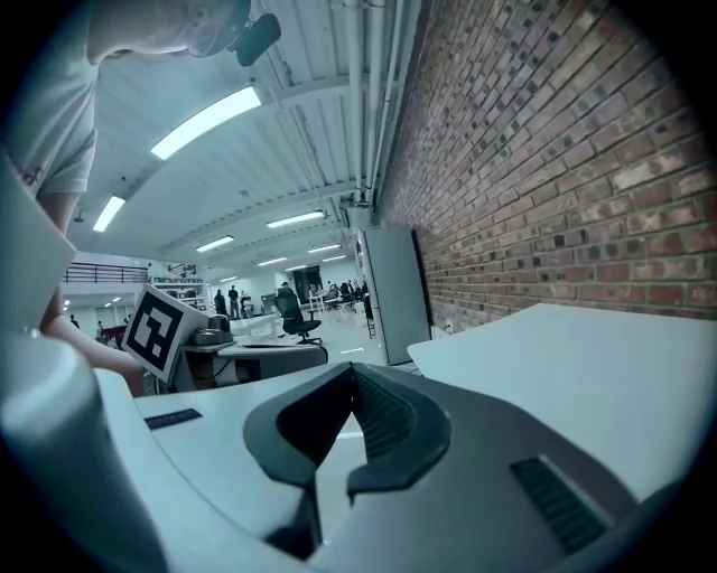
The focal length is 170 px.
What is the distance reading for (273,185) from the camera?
8.319 ft

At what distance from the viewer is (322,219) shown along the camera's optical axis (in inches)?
150.78

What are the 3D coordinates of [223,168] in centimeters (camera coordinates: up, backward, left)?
(159.7, -176.0, 187.1)

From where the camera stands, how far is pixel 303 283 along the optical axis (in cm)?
419.8

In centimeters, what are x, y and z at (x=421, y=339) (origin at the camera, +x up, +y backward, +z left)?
(-62.7, -169.7, -70.5)

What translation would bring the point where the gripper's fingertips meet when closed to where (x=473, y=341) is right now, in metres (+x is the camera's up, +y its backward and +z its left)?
(-0.118, -0.300, -0.337)

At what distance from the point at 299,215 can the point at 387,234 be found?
222.8 cm

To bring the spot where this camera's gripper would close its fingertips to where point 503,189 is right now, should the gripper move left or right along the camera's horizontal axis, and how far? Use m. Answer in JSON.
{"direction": "right", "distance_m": 0.658}

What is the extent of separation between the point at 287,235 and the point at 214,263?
233.4cm

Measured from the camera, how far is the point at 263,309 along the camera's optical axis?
4.20 m

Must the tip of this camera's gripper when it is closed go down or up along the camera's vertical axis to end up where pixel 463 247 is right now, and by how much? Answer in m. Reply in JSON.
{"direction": "up", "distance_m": 0.270}

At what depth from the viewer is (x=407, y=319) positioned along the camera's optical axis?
1.70 meters

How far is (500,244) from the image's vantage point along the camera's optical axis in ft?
2.18

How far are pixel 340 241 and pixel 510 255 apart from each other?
3.65m

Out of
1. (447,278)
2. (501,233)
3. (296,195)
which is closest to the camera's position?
(501,233)

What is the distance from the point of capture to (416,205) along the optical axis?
61.44 inches

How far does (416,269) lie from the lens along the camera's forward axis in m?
1.70

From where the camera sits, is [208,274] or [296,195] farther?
[208,274]

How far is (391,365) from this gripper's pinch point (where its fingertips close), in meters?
1.85

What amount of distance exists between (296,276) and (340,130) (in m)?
3.34

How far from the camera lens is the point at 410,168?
56.41 inches

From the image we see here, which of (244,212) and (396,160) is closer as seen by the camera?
(396,160)

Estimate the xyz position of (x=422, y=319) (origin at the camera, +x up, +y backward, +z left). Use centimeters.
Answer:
(-40.5, -169.9, -70.6)

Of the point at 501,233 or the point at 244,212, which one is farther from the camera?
the point at 244,212

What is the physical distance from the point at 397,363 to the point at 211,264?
522.3 centimetres

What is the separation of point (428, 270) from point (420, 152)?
42.55 inches

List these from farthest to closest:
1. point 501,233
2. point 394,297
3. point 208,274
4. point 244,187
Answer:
point 208,274, point 244,187, point 394,297, point 501,233
